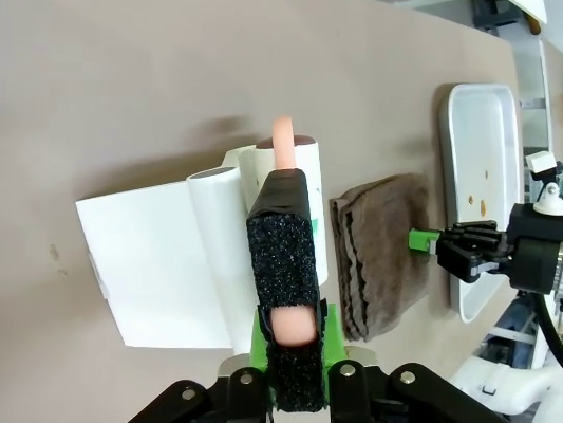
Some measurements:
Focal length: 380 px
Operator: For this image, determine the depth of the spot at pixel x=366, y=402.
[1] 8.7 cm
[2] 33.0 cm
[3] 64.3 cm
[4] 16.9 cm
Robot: 1
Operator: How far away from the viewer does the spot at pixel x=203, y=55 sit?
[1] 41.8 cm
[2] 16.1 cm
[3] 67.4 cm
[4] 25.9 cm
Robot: 4
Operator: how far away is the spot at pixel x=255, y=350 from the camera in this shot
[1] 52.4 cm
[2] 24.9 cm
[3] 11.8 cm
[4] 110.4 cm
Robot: 3
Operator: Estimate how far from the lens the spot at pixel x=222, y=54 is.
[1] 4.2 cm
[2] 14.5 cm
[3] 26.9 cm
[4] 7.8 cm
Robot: 3
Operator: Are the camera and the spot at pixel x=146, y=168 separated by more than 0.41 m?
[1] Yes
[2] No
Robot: 2
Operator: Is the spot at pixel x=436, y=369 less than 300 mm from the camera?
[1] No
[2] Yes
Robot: 1
